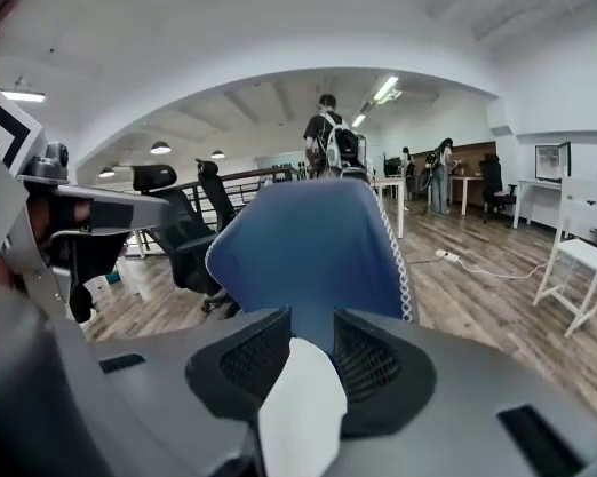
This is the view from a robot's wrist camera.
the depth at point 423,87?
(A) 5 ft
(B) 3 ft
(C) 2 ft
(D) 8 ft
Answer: (D)
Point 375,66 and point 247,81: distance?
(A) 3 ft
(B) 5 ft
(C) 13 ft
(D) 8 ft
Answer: (B)
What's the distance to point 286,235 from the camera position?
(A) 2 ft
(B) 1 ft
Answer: (B)
